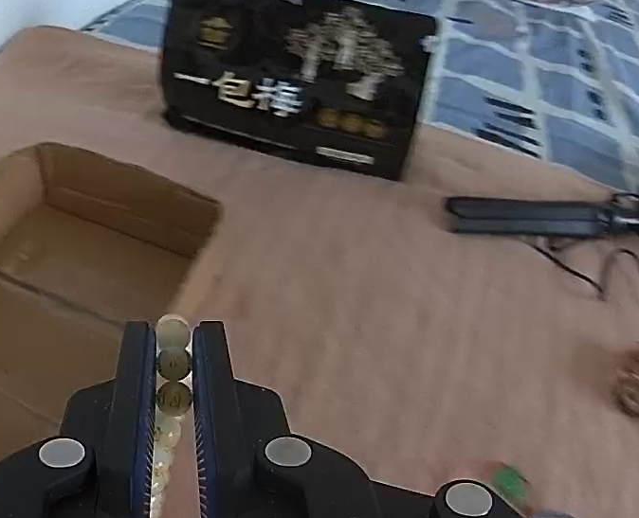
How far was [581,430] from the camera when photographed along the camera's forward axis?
36.7cm

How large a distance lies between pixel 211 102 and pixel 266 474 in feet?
1.510

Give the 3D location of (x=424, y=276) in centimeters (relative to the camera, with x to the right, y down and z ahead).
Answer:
(8.1, 1.4, 44.7)

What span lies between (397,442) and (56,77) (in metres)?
0.493

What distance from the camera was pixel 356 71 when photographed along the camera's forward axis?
47.0cm

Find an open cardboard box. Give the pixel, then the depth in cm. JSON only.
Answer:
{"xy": [89, 180], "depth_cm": 39.8}

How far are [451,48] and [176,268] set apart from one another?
0.568 meters

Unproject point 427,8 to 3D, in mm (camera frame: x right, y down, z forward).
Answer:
(191, -396, 882)

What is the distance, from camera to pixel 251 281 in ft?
1.357

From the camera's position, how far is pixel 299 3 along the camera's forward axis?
0.443 m

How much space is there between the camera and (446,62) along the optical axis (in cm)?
74.6

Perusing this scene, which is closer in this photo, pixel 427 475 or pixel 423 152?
pixel 427 475

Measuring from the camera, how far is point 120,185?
39.3 cm

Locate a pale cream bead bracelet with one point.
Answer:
[172,365]

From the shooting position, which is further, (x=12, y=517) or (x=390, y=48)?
(x=390, y=48)

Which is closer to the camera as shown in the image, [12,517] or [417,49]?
[12,517]

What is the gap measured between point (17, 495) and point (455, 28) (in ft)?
2.973

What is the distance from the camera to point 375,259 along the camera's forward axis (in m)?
0.451

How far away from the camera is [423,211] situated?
19.73 inches
